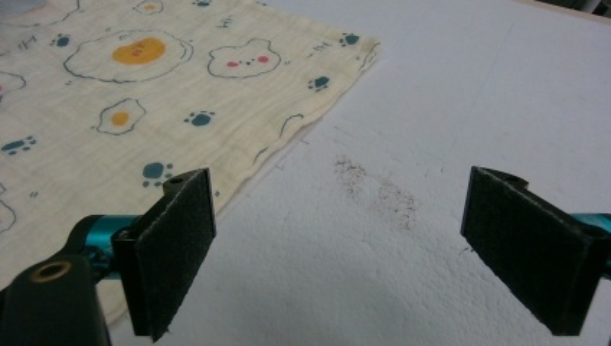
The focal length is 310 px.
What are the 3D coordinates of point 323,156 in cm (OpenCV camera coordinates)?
(1.0, -0.9, 17.6)

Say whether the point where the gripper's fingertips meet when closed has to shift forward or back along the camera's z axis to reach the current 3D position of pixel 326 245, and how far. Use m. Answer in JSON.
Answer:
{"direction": "forward", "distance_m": 0.030}

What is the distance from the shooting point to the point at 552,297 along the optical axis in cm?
6.7

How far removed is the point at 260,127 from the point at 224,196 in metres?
0.052

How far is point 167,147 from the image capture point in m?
0.178

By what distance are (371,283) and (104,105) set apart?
0.193 m

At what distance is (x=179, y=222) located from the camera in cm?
7.8

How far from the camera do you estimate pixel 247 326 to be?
0.395ft

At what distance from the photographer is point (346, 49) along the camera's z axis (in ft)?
0.811

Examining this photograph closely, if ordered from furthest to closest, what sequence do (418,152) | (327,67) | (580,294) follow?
(327,67) > (418,152) > (580,294)

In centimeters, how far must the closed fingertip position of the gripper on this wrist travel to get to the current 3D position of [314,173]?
5.6

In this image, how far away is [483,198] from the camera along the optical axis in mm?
89

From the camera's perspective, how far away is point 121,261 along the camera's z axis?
6.1cm

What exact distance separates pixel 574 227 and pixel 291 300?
97mm

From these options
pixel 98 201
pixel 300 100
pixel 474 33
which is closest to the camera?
pixel 98 201

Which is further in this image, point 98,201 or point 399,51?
point 399,51

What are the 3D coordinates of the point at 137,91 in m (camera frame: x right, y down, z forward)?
(-0.113, -0.054, 0.210)

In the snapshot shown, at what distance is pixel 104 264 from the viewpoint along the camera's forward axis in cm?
6.7

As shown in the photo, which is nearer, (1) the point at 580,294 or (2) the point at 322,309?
(1) the point at 580,294

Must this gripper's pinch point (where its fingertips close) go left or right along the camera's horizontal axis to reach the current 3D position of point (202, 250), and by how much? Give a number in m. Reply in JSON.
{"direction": "left", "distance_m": 0.039}

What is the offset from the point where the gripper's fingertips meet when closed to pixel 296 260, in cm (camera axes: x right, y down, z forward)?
(-1.3, 3.2, 2.6)

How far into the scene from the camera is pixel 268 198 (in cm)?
15.8

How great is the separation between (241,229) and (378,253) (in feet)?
0.208

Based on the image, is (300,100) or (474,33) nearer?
(300,100)

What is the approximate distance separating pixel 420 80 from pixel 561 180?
106 mm

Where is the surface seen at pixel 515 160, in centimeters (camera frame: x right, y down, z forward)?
(11.9, -0.7, 17.6)

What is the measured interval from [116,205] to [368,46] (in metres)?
0.208
